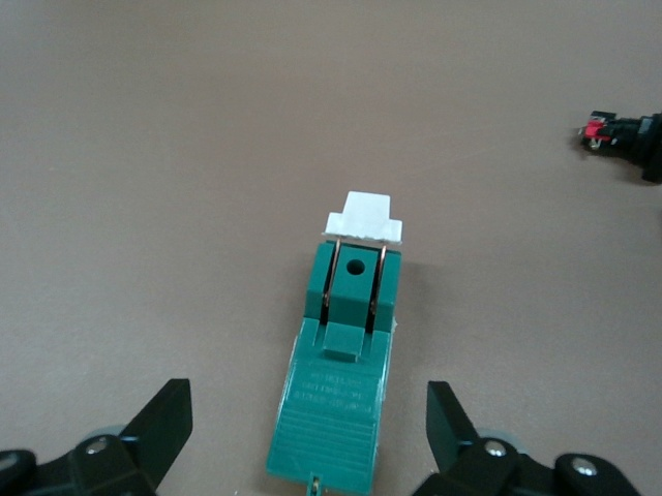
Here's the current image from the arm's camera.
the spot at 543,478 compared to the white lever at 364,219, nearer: The spot at 543,478
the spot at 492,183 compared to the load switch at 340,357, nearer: The load switch at 340,357
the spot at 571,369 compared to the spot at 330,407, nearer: The spot at 330,407
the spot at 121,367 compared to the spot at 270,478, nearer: The spot at 270,478
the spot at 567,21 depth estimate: 403 mm
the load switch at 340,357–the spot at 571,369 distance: 127 mm
